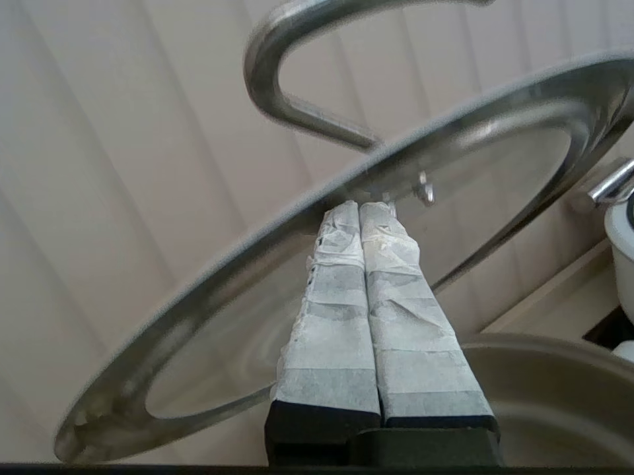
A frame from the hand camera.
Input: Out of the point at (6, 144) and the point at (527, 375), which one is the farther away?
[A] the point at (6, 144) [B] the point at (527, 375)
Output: B
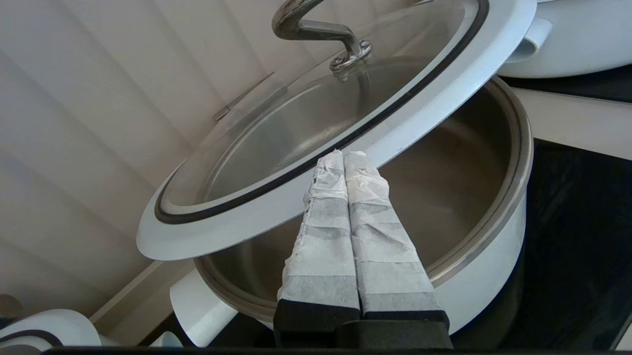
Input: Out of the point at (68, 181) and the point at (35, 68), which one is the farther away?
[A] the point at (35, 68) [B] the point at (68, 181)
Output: B
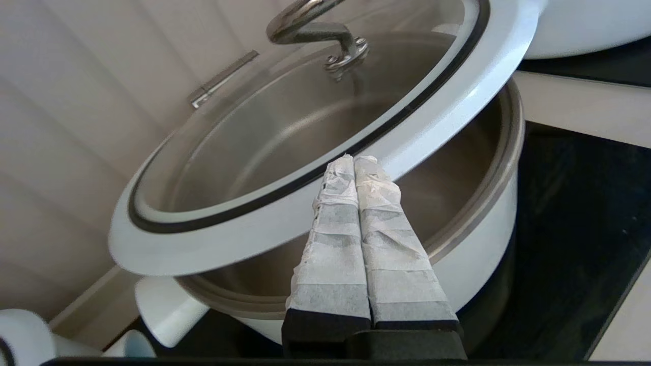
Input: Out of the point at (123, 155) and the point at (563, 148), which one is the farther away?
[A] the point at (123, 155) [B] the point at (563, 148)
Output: A
